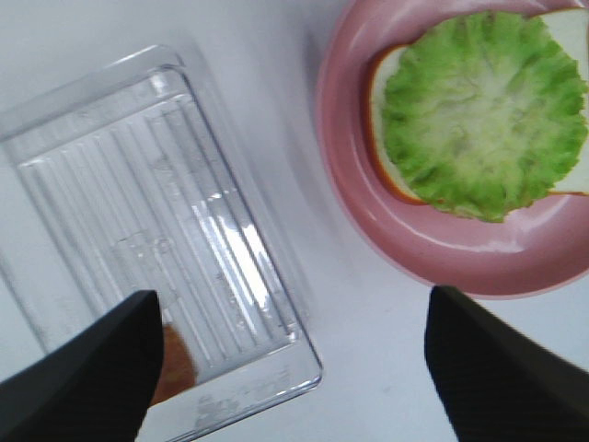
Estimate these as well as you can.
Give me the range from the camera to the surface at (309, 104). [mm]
282
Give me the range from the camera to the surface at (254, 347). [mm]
298
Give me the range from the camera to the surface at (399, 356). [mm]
303
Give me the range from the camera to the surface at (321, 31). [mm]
278
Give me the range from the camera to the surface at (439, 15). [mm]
272
